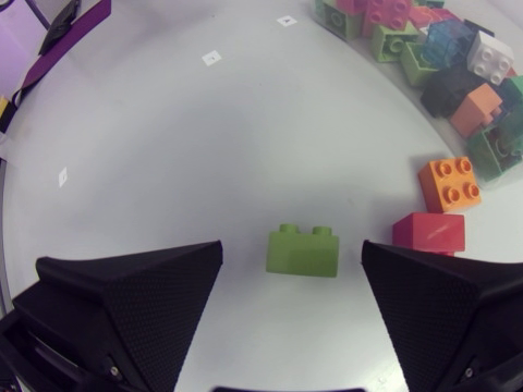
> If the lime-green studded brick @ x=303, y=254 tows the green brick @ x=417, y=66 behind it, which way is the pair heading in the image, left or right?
Left.
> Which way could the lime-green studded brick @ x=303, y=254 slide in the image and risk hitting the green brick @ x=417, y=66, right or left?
Right.
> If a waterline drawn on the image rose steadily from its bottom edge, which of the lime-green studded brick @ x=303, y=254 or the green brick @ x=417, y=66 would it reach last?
The green brick.
